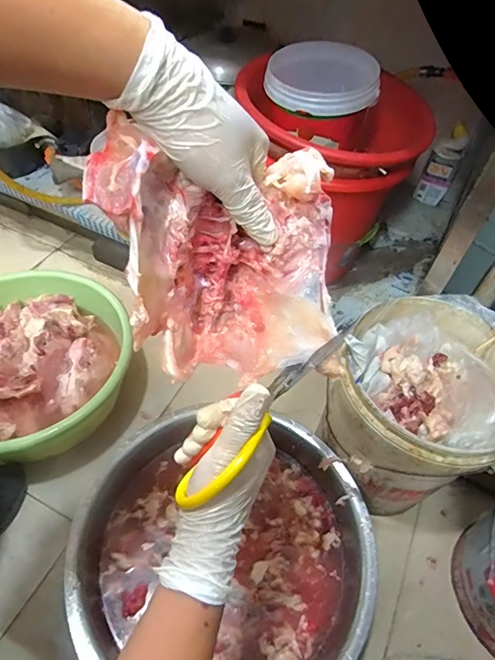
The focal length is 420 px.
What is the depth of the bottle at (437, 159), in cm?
125.9
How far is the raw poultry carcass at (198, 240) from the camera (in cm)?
31.0
